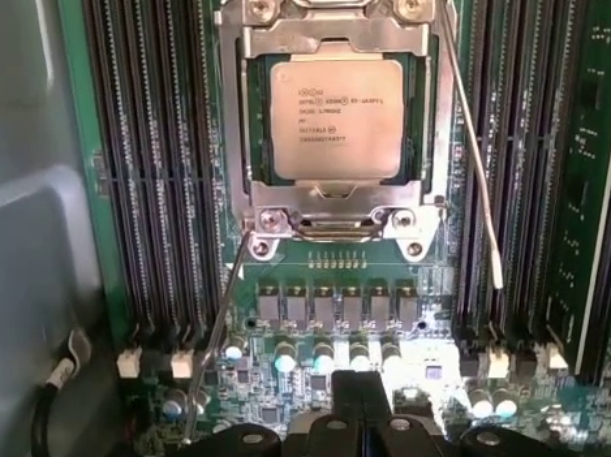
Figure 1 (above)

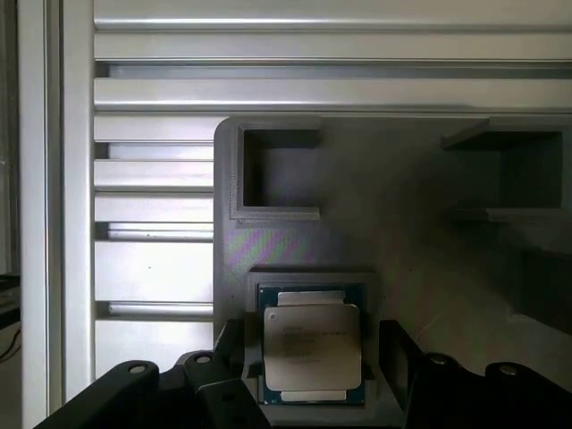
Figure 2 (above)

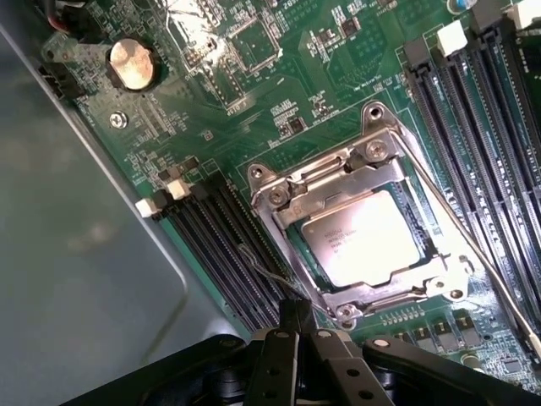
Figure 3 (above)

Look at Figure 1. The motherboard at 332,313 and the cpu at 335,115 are seventy-three millimetres apart.
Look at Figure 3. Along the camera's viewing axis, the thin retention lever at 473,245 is one hundred forty-four millimetres out.
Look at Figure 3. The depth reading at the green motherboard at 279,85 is one hundred thirty-five millimetres.
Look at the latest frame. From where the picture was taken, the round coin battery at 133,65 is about one hundred thirty-nine millimetres away.
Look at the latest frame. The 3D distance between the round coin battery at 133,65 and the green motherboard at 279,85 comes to sixty-two millimetres.
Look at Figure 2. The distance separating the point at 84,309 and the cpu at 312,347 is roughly one hundred sixteen millimetres.
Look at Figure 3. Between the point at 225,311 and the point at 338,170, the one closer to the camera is the point at 338,170.
